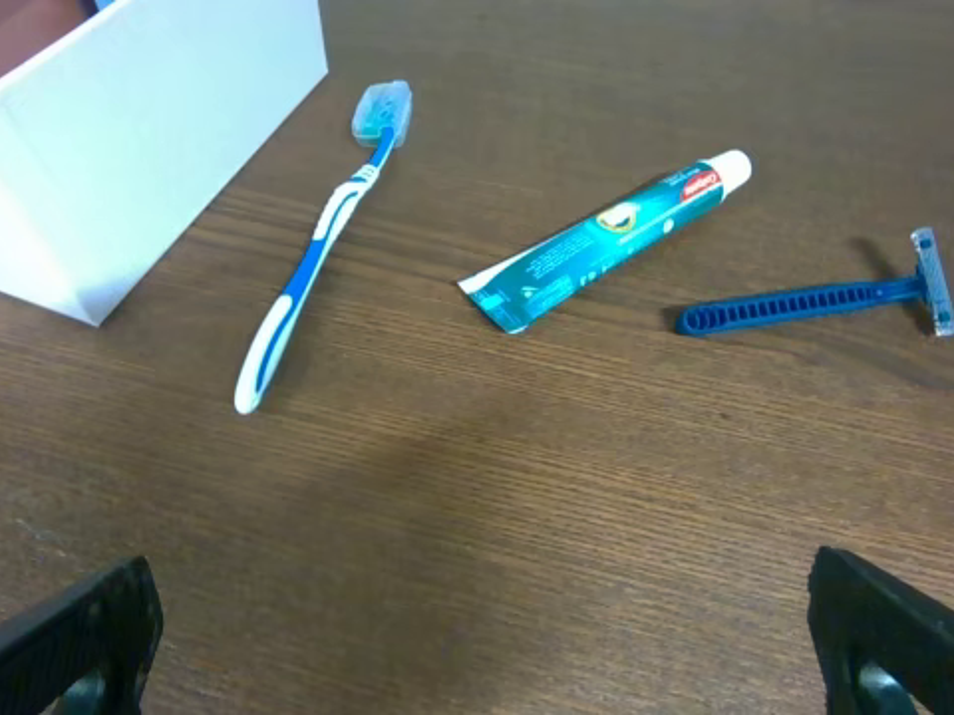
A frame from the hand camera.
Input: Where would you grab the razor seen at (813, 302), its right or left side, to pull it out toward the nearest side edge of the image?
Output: Right
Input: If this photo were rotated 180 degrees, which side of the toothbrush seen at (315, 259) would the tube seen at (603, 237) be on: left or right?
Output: Left
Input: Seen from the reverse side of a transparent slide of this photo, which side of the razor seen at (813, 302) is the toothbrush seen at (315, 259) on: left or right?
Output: Right
